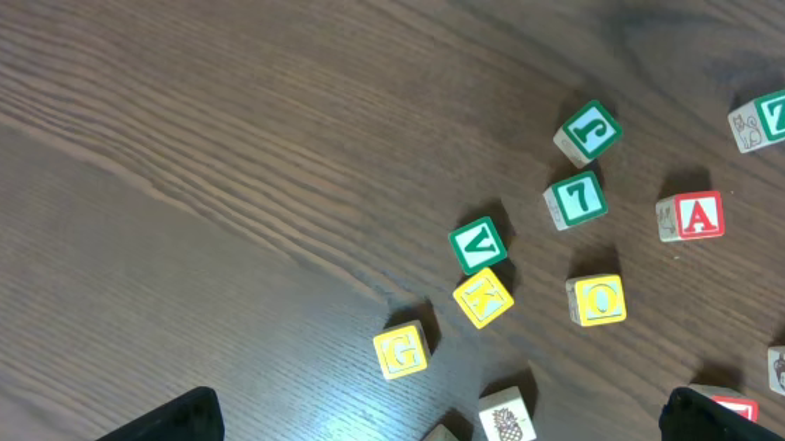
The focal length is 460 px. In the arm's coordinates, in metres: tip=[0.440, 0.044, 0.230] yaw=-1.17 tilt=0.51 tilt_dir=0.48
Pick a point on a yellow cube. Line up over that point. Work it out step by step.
Yellow cube: pixel (485, 301)
Where the gripper would land: (448, 316)
Gap right in the picture ≈ 0.024 m
Gap up in the picture ≈ 0.013 m
Picture right, in the arm's axes = (cos(yaw), sin(yaw)) = (cos(-1.17), sin(-1.17)) = (0.390, -0.921)
Picture up, in the arm's axes = (-sin(yaw), cos(yaw)) = (0.921, 0.390)
Move = gap right × picture right + gap up × picture up = 0.024 × (0.390, -0.921) + 0.013 × (0.921, 0.390) = (0.021, -0.017) m
New position = tip + move = (0.440, 0.044) + (0.021, -0.017) = (0.461, 0.027) m
Length of the move = √(0.021² + (-0.017)²) = 0.027 m
Lined up to begin with (within 0.02 m)? 0.027 ≥ 0.02, so no
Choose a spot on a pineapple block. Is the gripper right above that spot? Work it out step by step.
Pineapple block: pixel (504, 415)
Where the gripper would land: (448, 316)
Gap right in the picture ≈ 0.037 m
Gap up in the picture ≈ -0.060 m
Picture right, in the arm's axes = (cos(yaw), sin(yaw)) = (cos(-1.17), sin(-1.17)) = (0.390, -0.921)
Picture up, in the arm's axes = (-sin(yaw), cos(yaw)) = (0.921, 0.390)
Move = gap right × picture right + gap up × picture up = 0.037 × (0.390, -0.921) + (-0.060) × (0.921, 0.390) = (-0.041, -0.057) m
New position = tip + move = (0.440, 0.044) + (-0.041, -0.057) = (0.399, -0.013) m
Length of the move = √((-0.041)² + (-0.057)²) = 0.070 m
Lined up (within 0.02 m)? 0.070 ≥ 0.02, so no
